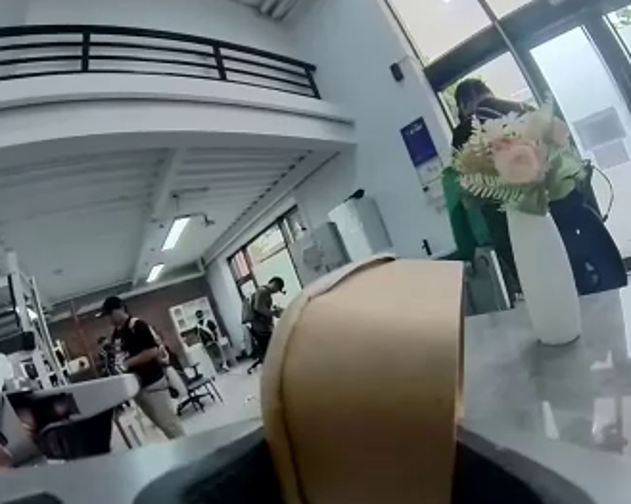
[request] Which is farther from the spot the photo was taken from, the surface at 152,94 or the surface at 618,403?
[reply] The surface at 152,94
[request] I'd like to know which is nearer the camera: the surface at 386,213 or the surface at 94,326.
[reply] The surface at 386,213
[request] what's the real distance the surface at 386,213 to the surface at 114,391
[reply] 3.15 metres
[request] Could you figure out which of the surface at 491,280 and the surface at 114,391 is farther away?
[reply] The surface at 491,280
